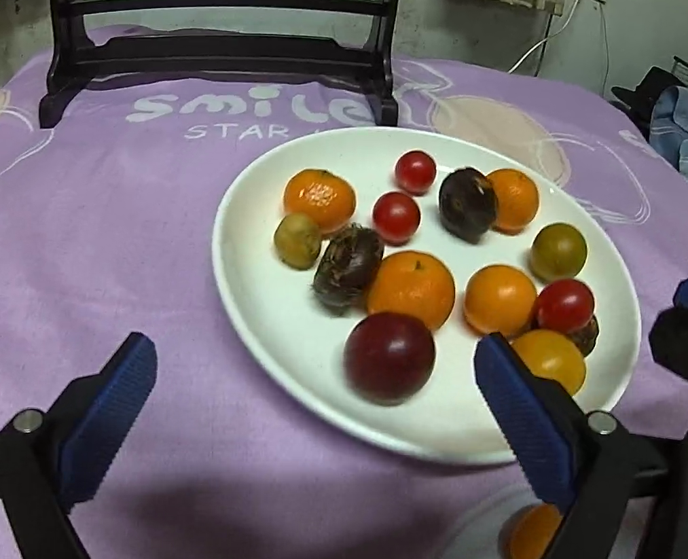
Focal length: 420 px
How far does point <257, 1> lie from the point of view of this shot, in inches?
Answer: Somewhere near 12.9 inches.
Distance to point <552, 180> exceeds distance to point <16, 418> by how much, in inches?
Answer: 11.4 inches, approximately.
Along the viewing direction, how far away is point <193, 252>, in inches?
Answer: Estimated at 9.1 inches.
